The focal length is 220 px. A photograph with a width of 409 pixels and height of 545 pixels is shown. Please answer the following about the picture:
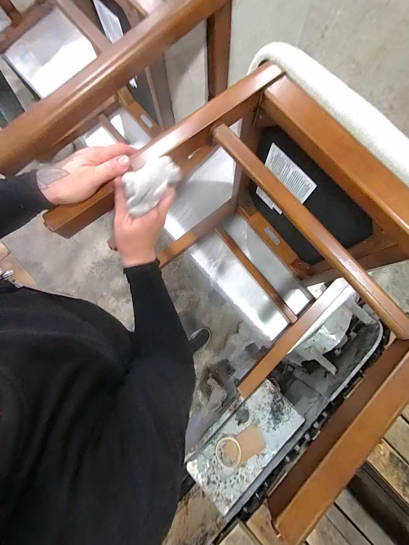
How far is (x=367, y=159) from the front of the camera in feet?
1.055

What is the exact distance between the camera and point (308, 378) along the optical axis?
0.960m

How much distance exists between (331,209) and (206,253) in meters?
0.397

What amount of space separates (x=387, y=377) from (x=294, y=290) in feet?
1.520

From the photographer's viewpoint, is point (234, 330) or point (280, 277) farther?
point (234, 330)

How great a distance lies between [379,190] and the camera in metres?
0.319

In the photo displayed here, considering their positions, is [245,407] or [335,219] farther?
[245,407]

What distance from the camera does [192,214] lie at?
78.3 cm

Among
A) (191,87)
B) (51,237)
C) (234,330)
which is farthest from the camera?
(51,237)

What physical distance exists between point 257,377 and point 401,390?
1.415ft

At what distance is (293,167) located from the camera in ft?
1.531

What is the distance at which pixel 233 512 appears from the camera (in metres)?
0.709

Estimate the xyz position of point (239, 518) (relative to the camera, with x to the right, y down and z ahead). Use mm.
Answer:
(109, 768, 696)

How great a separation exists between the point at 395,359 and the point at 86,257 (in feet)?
5.255

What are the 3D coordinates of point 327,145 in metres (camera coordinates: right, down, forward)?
(0.180, -0.186, 0.327)

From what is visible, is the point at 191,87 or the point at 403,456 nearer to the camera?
the point at 191,87

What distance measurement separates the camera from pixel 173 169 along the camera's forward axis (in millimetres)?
326

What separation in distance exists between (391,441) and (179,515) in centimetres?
87.3

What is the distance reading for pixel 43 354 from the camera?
8.14 inches

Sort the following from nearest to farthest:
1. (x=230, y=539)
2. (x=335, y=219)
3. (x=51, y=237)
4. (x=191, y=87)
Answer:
(x=335, y=219)
(x=191, y=87)
(x=230, y=539)
(x=51, y=237)

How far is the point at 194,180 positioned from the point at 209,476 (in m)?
1.024

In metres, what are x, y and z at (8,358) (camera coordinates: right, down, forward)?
(-0.166, 0.073, 0.189)

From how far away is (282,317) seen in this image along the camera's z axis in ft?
2.323
